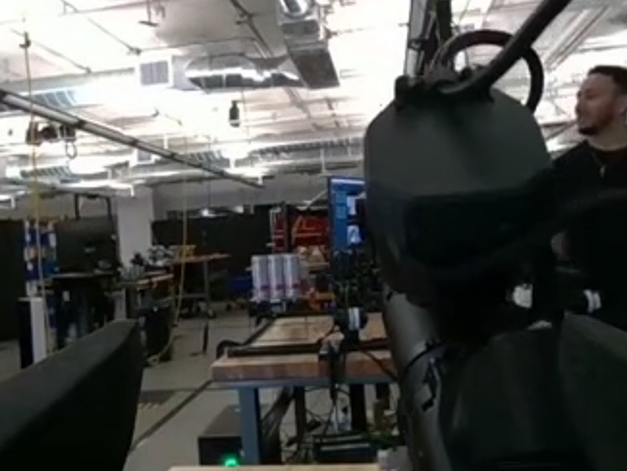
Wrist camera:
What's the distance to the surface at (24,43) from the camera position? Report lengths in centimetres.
It's about 457.1 cm away.
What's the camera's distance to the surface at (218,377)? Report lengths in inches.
About 67.9 in.
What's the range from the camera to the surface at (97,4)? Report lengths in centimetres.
The depth is 431.9 cm.
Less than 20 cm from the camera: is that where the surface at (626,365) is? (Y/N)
Y
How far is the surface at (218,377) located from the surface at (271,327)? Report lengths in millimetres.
Around 576 mm, point to point.
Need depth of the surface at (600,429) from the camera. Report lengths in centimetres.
Approximately 9.4 cm.
